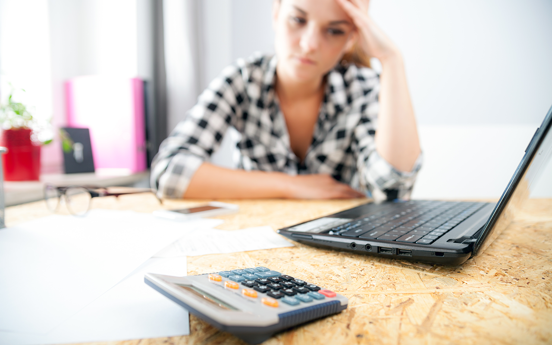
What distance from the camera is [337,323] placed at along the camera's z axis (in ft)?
0.83

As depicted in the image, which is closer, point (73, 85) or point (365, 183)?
point (365, 183)

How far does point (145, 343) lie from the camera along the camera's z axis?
229 millimetres

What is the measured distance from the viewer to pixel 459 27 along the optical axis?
2068mm

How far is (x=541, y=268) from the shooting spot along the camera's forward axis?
1.24 feet

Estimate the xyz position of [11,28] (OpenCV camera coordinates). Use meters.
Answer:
(-1.11, -0.60, 1.39)

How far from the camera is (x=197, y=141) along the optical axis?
3.49 feet

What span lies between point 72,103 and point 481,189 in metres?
2.33

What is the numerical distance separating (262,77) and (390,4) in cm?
140

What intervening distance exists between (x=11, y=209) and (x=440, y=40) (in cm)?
230

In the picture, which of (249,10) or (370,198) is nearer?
(370,198)

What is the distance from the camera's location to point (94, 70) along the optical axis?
189 cm

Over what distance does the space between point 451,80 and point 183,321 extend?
231 centimetres

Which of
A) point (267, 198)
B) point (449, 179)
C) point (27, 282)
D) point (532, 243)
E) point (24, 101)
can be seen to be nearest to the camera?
point (27, 282)

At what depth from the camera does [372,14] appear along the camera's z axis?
2.16m

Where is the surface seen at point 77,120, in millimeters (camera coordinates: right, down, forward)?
(-1005, -265, 1685)

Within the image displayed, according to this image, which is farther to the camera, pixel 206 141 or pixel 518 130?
pixel 518 130

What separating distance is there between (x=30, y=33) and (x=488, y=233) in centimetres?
188

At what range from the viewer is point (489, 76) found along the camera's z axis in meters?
2.08

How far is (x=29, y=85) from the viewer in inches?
59.8

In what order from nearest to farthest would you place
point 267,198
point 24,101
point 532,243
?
point 532,243
point 267,198
point 24,101

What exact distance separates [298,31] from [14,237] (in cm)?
84

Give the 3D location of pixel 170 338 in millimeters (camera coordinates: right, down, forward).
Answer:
(-74, 117, 234)
